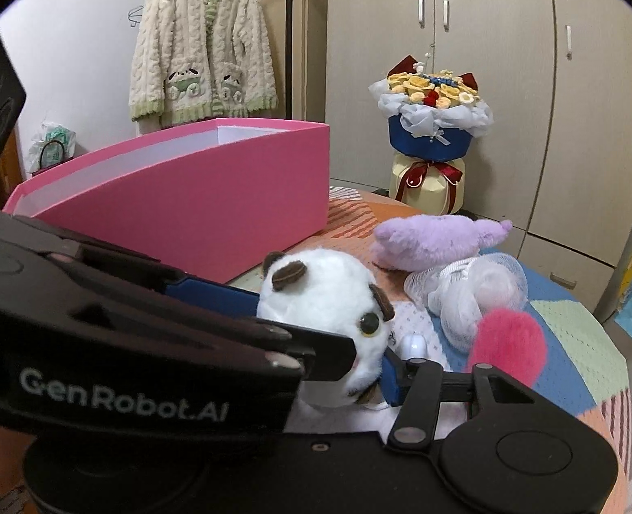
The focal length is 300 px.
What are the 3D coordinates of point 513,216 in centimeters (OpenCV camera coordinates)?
(58.4, -13.2, 76.0)

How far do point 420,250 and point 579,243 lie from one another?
33.65 inches

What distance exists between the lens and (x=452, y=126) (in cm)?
54.2

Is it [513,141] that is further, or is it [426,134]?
[513,141]

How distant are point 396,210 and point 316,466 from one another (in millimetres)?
404

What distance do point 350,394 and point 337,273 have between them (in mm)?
56

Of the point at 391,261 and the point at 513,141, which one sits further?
the point at 513,141

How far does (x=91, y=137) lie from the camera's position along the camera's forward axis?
3.673 feet

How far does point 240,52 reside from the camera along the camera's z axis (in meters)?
0.950

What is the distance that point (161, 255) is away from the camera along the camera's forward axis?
0.616ft

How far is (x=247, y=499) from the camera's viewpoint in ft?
0.122

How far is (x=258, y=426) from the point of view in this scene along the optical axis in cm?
5.3

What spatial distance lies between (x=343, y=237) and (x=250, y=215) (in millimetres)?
118

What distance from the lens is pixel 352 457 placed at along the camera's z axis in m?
0.049

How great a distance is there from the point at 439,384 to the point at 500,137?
2.827 feet

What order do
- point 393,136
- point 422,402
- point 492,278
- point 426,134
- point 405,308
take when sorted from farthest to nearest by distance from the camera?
point 393,136 > point 426,134 > point 405,308 > point 492,278 > point 422,402

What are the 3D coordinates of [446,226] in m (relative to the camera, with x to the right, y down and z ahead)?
(0.089, -0.022, 0.196)

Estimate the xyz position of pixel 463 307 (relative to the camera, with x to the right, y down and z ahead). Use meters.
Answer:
(0.093, 0.031, 0.174)

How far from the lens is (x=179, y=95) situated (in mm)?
859

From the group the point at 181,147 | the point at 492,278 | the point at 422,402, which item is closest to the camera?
the point at 422,402

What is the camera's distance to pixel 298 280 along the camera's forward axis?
0.403 feet

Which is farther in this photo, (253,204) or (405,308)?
(253,204)

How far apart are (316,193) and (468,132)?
1.561ft
